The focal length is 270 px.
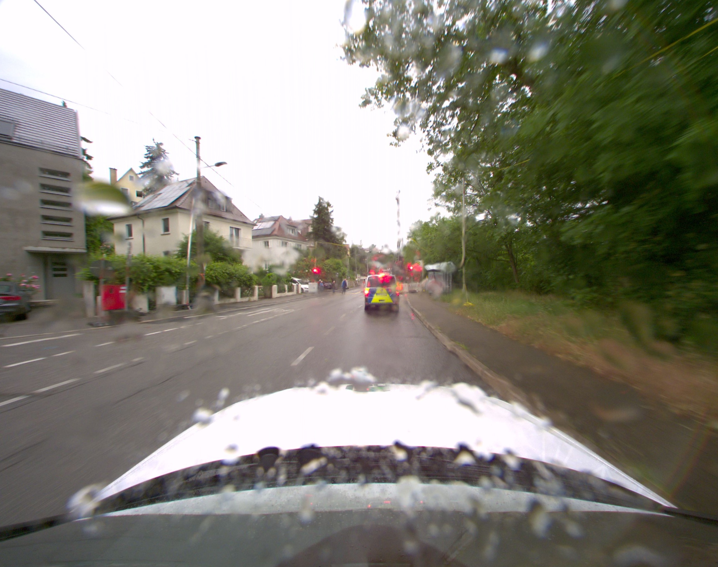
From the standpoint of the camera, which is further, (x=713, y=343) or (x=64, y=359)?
(x=64, y=359)

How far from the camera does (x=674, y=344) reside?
14.0ft

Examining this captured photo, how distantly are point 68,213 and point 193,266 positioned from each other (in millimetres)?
7365

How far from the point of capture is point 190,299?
1486 cm

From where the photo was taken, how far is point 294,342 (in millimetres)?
6730

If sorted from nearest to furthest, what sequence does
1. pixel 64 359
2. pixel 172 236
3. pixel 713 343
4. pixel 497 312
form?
pixel 713 343 → pixel 64 359 → pixel 497 312 → pixel 172 236

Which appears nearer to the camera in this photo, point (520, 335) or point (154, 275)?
point (520, 335)

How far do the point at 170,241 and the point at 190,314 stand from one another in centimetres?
1694

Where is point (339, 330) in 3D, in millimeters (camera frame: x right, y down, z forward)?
(-759, 1484, 8385)

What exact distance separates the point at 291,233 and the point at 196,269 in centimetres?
3235

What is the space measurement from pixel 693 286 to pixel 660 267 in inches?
72.9

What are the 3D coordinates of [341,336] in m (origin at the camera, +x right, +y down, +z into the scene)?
(-0.60, 1.49, 7.38)

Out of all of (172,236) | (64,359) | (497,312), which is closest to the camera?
(64,359)

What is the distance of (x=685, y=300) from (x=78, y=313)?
17.7m

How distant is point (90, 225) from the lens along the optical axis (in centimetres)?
1743

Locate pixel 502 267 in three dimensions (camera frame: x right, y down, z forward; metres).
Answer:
(12.43, -1.28, 24.16)

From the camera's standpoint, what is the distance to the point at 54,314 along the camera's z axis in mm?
10322

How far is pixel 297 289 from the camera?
3423cm

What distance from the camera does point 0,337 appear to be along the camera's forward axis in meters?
6.92

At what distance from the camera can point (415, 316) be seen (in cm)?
1195

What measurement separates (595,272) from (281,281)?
24693 mm

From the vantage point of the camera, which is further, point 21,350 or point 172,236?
point 172,236

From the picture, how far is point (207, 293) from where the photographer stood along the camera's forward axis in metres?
16.4
